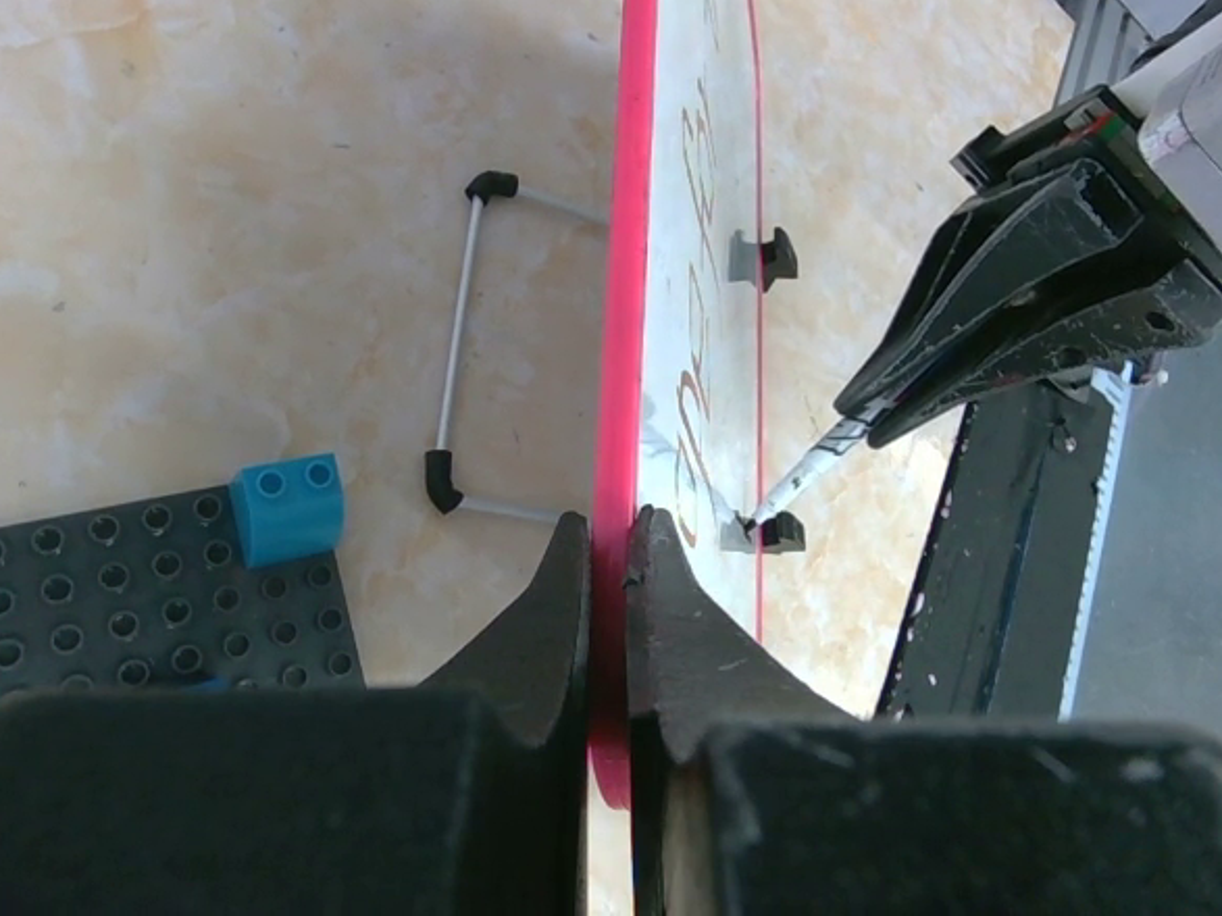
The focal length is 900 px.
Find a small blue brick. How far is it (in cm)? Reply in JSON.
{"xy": [286, 494], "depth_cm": 29.8}
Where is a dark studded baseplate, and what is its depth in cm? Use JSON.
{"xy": [107, 598], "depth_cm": 29.1}
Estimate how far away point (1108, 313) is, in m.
0.243
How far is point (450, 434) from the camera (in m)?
0.374
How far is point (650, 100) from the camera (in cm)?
16.2
